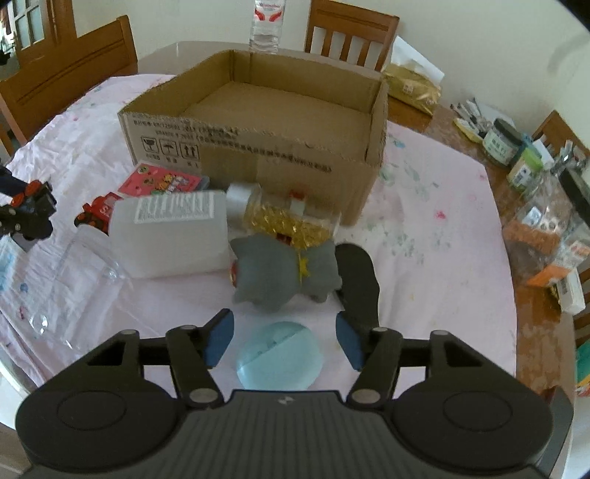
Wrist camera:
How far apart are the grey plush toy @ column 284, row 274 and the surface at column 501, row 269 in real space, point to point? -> About 0.273 metres
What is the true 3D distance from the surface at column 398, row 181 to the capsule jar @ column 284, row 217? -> About 0.177 metres
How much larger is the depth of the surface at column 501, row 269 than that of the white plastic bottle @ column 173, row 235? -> About 0.088 metres
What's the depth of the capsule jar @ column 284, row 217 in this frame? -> About 0.211 metres
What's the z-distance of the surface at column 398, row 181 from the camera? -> About 0.306 metres
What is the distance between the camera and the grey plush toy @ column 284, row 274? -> About 0.181 metres
